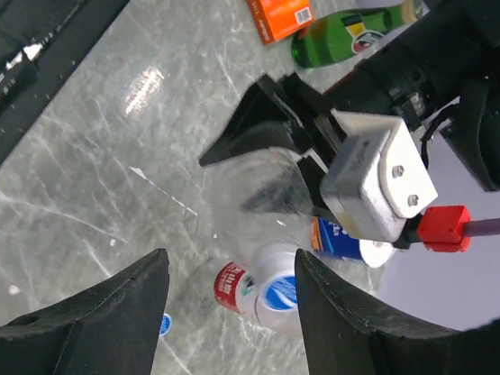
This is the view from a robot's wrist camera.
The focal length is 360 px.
Prompt: The distance from the gripper fingertips to the red label seen at column 231, row 275 is what (centimeters)?
Response: 28.7 cm

